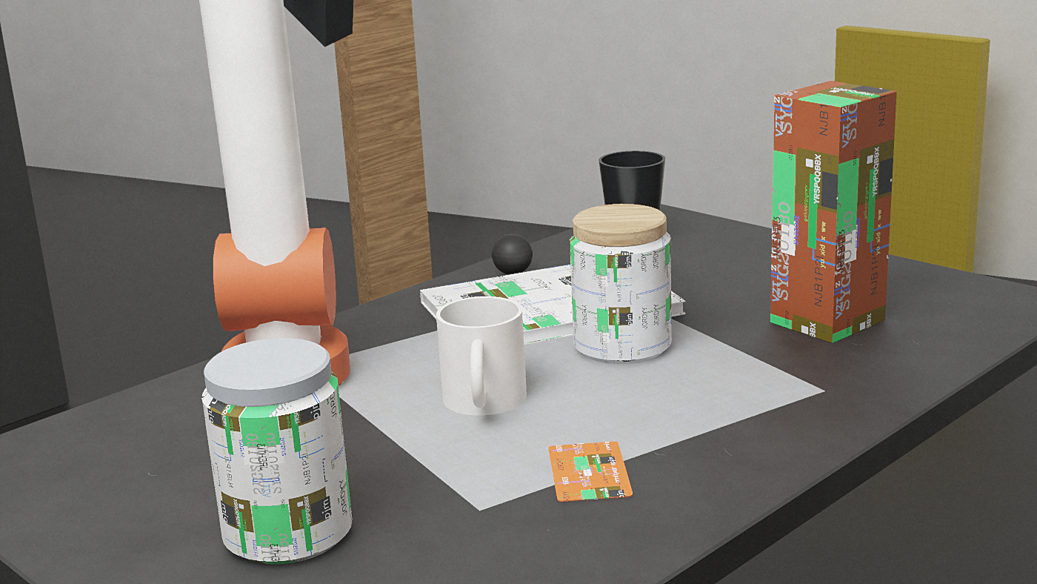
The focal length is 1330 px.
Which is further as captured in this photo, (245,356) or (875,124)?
(875,124)

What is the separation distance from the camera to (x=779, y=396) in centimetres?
109.1

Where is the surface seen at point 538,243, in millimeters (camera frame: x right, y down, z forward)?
(22, -54, 1495)

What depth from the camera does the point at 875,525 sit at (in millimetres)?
2289

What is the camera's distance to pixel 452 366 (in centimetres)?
107.9

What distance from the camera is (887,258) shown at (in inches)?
47.64

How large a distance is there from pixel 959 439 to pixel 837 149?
1605mm

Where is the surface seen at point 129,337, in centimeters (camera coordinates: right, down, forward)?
(-95.6, 11.2, 328.4)

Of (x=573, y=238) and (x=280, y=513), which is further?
(x=573, y=238)

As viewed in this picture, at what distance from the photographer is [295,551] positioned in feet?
2.88

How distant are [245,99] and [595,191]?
9.360 feet

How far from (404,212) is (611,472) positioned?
80.87 inches

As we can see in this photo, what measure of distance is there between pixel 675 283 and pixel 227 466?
0.61 meters

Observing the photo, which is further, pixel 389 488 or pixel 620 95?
pixel 620 95

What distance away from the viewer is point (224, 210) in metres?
4.29

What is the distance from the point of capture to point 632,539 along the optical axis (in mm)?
894

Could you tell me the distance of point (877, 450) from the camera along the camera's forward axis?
101.2 centimetres
